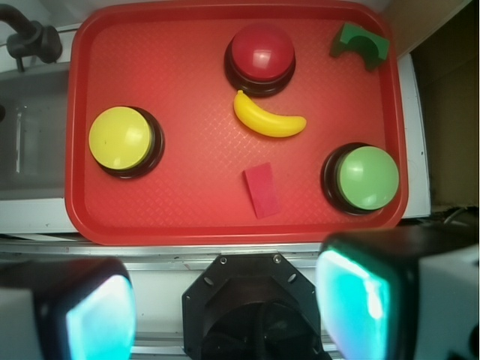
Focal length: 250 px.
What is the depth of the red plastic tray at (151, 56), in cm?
29.3
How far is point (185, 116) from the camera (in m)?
0.296
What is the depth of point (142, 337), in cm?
27.2
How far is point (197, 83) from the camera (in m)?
0.299
